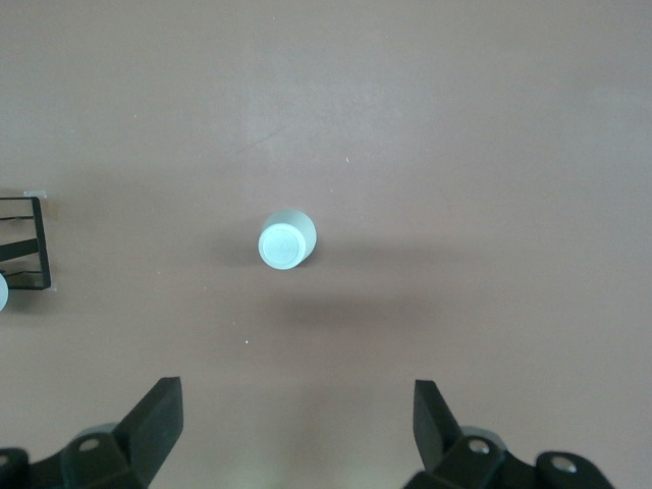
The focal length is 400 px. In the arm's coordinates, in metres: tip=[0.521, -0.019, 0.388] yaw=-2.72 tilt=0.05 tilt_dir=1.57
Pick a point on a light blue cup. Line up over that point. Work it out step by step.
Light blue cup: pixel (288, 236)
Spot straight below the gripper: (323, 244)
Gap right in the image ≈ -0.038 m
Gap up in the image ≈ 0.023 m
Image right, in the arm's axes = (cos(yaw), sin(yaw)) = (cos(-2.72), sin(-2.72)) = (-0.912, -0.409)
Image up, in the arm's axes = (-sin(yaw), cos(yaw)) = (0.409, -0.912)
Move = gap right × image right + gap up × image up = -0.038 × (-0.912, -0.409) + 0.023 × (0.409, -0.912) = (0.044, -0.005) m
Target = tip + move = (0.521, -0.019) + (0.044, -0.005) = (0.565, -0.024) m
Distance to move = √(0.044² + (-0.005)²) = 0.044 m
Already lined up (within 0.02 m)? 0.044 ≥ 0.02, so no
